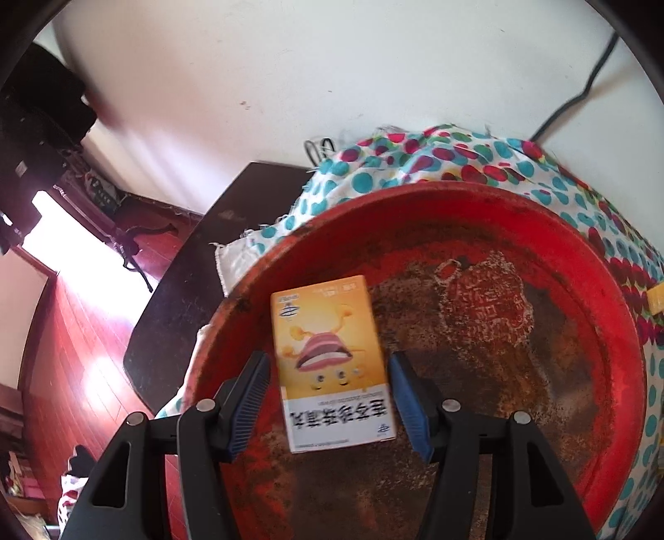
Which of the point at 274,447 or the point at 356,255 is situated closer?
the point at 274,447

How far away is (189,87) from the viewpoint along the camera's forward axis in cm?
34.0

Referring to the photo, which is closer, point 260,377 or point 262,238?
point 260,377

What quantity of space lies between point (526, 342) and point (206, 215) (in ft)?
1.681

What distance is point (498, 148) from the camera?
8.03 inches

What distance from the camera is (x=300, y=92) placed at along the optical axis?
298 millimetres

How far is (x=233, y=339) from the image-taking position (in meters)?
0.134

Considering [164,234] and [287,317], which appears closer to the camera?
[287,317]

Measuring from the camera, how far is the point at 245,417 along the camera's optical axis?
0.078m

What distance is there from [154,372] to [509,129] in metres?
0.602

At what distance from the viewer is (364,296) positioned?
0.130 m

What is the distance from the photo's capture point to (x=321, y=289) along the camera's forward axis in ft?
0.446

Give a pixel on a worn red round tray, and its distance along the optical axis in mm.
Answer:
(457, 195), 146 mm

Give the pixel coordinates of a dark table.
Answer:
(199, 270)

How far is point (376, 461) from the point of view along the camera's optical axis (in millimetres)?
121

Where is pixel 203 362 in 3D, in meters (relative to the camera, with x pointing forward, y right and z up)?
(0.122, -0.067, -0.041)

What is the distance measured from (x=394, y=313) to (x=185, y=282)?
36.1 cm

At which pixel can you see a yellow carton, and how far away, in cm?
(332, 362), 11.9 cm

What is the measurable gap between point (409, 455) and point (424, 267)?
122 millimetres

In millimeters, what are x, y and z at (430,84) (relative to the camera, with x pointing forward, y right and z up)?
(209, 120, 236)
